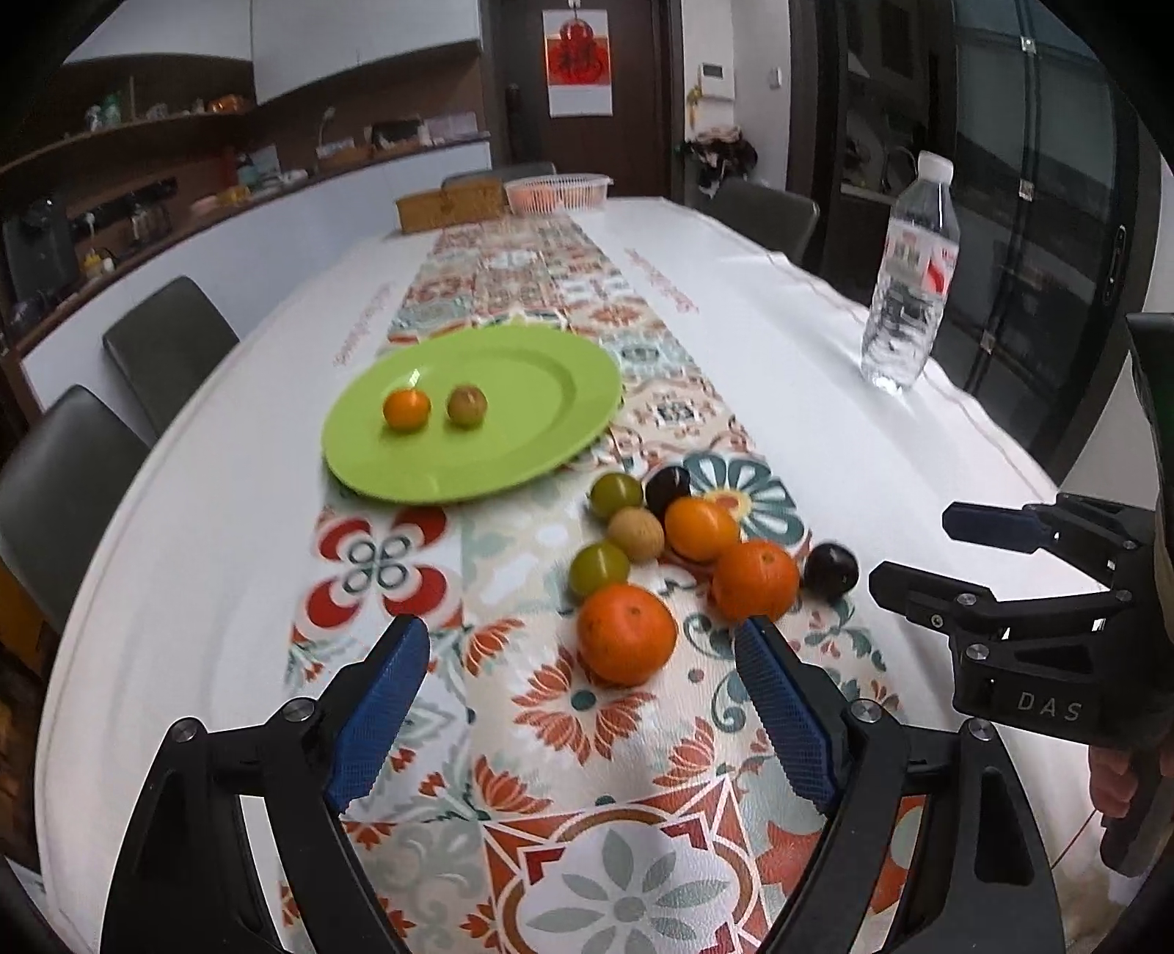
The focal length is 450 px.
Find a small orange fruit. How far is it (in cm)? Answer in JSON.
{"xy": [406, 409], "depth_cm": 28.9}
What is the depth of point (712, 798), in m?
0.139
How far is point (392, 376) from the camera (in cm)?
33.9
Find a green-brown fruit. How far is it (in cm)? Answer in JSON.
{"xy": [468, 403], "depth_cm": 28.3}
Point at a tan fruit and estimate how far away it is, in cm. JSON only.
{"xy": [635, 536], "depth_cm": 20.8}
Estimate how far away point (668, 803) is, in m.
0.140
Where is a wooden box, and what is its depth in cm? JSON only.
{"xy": [446, 207], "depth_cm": 85.5}
